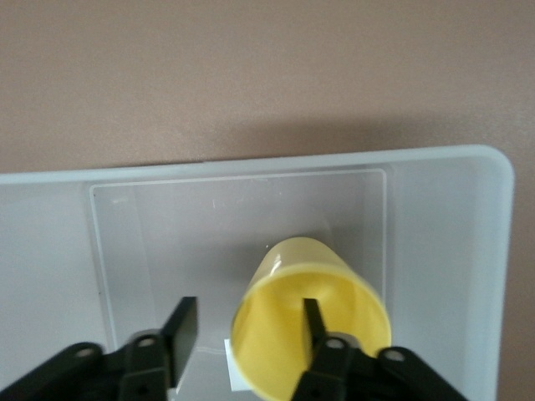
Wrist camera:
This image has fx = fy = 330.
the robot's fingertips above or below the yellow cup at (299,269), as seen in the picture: below
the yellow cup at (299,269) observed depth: 15cm
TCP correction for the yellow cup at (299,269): 2cm right, 3cm up
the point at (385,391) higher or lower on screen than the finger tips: lower
